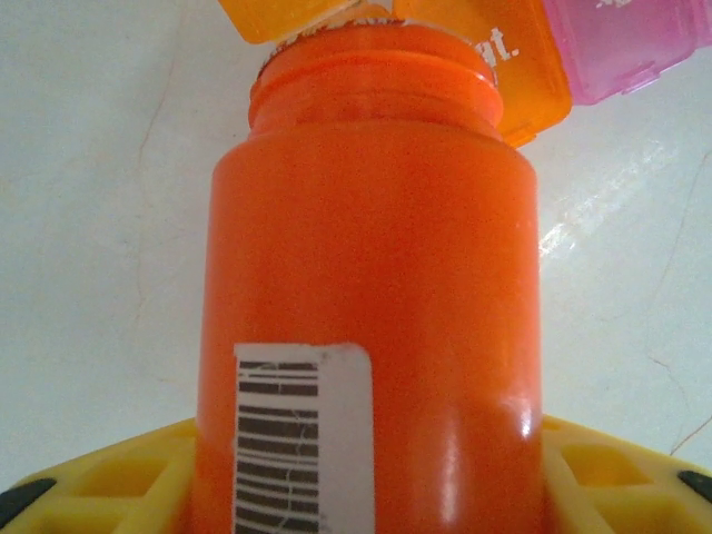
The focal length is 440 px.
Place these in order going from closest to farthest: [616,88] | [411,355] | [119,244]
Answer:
[411,355], [616,88], [119,244]

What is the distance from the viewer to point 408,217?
5.7cm

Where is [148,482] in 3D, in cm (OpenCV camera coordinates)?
(-3.2, 3.4, 6.8)

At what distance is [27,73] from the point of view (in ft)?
0.352

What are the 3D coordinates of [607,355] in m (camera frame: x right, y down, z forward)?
(0.079, 0.028, 0.136)

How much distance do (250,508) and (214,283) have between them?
0.102 feet

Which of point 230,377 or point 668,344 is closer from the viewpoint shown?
point 230,377

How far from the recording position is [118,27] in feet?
0.347

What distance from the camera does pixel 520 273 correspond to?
6.3cm

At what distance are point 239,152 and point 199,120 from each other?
5.8 centimetres

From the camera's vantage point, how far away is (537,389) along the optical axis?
65 millimetres

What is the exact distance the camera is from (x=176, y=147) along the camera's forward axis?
0.373ft

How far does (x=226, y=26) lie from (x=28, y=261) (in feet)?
0.274

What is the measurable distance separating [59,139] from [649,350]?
18.0cm

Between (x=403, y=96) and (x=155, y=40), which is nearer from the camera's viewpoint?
(x=403, y=96)

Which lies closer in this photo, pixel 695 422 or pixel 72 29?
pixel 72 29

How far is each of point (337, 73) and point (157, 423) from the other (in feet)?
0.394

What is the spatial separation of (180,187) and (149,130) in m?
0.016

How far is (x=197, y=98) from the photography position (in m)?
0.111

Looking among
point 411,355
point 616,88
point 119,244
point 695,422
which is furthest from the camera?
point 695,422

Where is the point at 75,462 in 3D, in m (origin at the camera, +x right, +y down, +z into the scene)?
(-0.042, 0.029, 0.065)

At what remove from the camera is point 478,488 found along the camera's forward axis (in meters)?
0.055

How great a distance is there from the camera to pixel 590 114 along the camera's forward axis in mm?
116
